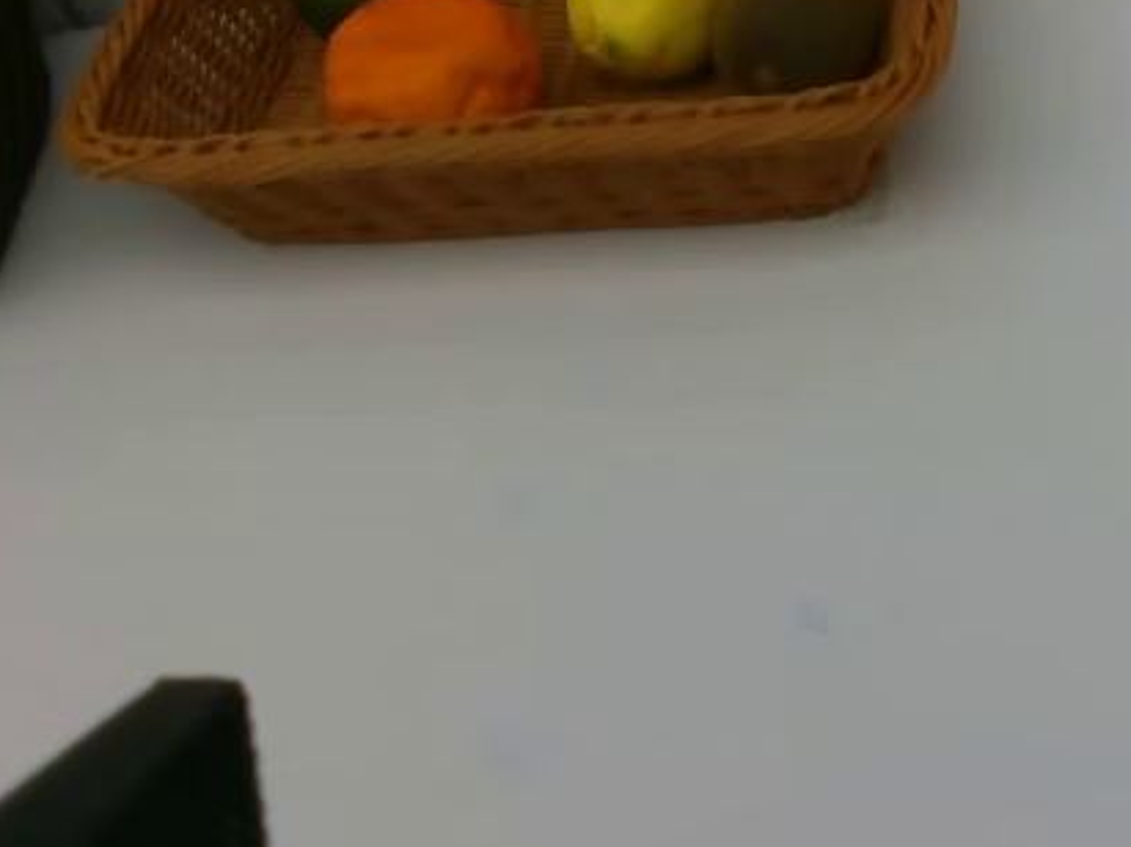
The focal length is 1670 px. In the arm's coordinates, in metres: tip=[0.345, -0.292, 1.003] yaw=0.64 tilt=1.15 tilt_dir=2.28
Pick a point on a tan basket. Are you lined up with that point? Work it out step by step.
Tan basket: pixel (537, 166)
Going straight down, the gripper lands: below the image
Offset right in the image: about -0.096 m
Offset up in the image: about 0.313 m
Image right, in the arm's axes = (cos(yaw), sin(yaw)) = (cos(0.64), sin(0.64)) = (0.802, 0.597)
Image up, in the arm's axes = (-sin(yaw), cos(yaw)) = (-0.597, 0.802)
Move = offset right * image right + offset up * image up = -0.096 * (0.802, 0.597) + 0.313 * (-0.597, 0.802) = (-0.264, 0.194) m
New position = tip + move = (0.345, -0.292) + (-0.264, 0.194) = (0.081, -0.098) m
Distance to move = sqrt((-0.264)^2 + 0.194^2) = 0.328 m
Lined up (within 0.02 m)? 0.328 >= 0.02, so no
